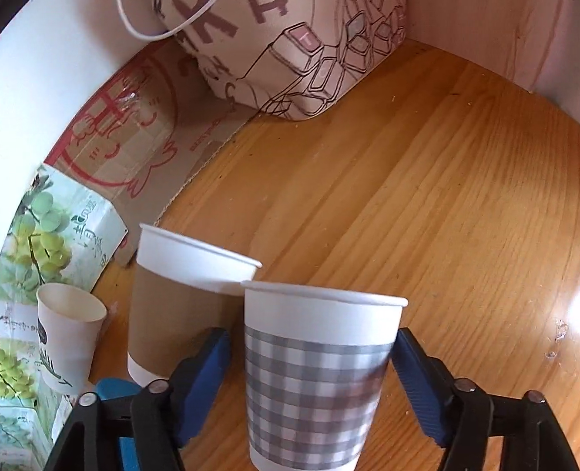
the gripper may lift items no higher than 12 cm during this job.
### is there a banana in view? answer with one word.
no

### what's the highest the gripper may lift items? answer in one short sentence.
it may lift items up to 12 cm.

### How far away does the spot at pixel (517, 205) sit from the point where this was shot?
about 5.2 inches

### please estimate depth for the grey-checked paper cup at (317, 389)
about 3.0 inches

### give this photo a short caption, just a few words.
cups and printed bags on wood

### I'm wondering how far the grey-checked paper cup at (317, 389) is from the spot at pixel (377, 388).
about 1.0 inches

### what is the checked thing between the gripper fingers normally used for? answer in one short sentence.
it's normally used for holding drinks.

